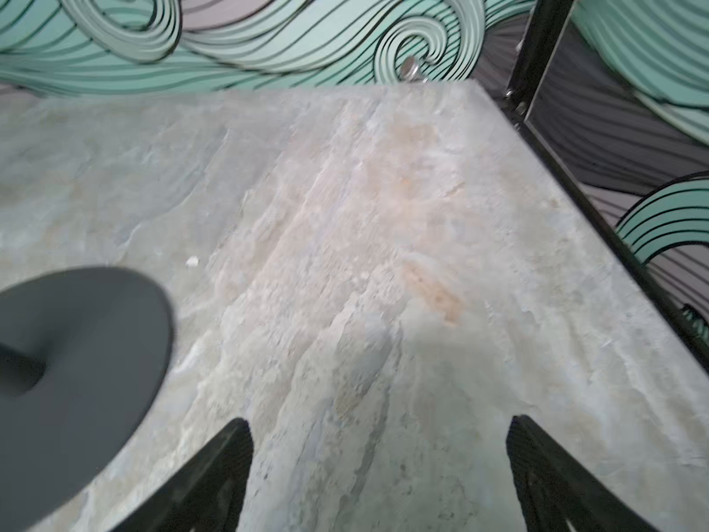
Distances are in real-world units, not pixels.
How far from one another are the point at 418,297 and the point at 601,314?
12.8 cm

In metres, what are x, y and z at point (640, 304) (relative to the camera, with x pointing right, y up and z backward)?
(0.208, -0.026, -0.204)

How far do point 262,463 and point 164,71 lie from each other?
0.425 meters

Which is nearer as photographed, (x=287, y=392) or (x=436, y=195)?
(x=287, y=392)

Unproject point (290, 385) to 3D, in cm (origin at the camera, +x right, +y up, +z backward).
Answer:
(-3.6, -6.3, -17.2)

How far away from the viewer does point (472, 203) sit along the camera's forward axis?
261 millimetres

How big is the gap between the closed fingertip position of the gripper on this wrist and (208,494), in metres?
0.048

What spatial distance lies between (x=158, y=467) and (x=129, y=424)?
27 millimetres

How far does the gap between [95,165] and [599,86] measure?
19.42 inches

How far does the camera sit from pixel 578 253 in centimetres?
23.1

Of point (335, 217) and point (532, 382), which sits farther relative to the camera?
point (335, 217)

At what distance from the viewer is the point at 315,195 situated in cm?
26.5

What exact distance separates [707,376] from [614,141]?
0.208m

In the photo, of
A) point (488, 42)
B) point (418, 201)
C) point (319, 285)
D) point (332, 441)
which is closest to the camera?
point (332, 441)

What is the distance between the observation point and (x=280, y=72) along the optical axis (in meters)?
0.384

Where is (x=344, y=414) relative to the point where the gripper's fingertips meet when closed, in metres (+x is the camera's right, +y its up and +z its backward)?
(-0.012, -0.025, -0.068)

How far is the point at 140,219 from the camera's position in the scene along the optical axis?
0.817 feet

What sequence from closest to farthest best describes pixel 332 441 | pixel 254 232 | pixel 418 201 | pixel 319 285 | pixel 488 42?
pixel 332 441 < pixel 319 285 < pixel 254 232 < pixel 418 201 < pixel 488 42

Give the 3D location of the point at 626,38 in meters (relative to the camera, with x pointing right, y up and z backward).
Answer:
(0.252, 0.196, -0.258)

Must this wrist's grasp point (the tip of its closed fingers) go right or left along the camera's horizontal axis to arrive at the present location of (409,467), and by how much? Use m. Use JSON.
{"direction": "right", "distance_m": 0.021}

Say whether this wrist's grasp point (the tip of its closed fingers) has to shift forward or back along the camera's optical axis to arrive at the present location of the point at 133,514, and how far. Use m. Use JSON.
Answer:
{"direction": "back", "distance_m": 0.030}

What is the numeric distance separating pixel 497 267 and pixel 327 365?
141 mm

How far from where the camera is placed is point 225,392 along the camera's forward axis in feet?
0.559

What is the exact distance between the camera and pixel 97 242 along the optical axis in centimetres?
23.4

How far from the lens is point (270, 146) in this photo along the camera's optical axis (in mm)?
309

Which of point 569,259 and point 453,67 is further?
point 453,67

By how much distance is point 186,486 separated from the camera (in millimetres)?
73
